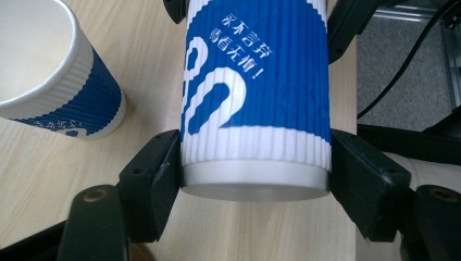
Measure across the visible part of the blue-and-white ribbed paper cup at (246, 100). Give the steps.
Real size ≈ 4.9 cm
Edges: (183, 100), (328, 100)
Size in pixels = 328 − 183 = 145 px
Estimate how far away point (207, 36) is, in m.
0.08
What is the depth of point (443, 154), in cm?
35.9
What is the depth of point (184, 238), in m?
0.18
